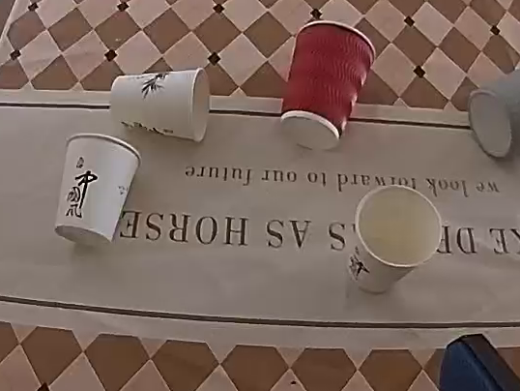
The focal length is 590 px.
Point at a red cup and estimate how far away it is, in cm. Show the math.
Pixel: (331, 61)
Edge pixels: (302, 145), (342, 24)
Apparent size = sqrt((342 - 302)**2 + (145 - 24)**2) = 127 px
True size ~ 13.0 cm
Distance = focal length * true size / apparent size = 590 * 13.0 / 127 = 60.4 cm
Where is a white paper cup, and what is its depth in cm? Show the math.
Pixel: (100, 165)
Edge pixels: (90, 242), (105, 135)
Apparent size = sqrt((105 - 90)**2 + (242 - 135)**2) = 108 px
True size ~ 9.7 cm
Distance = focal length * true size / apparent size = 590 * 9.7 / 108 = 53.0 cm
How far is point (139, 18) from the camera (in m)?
0.714
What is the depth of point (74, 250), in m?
0.556
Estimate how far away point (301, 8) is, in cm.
71.5
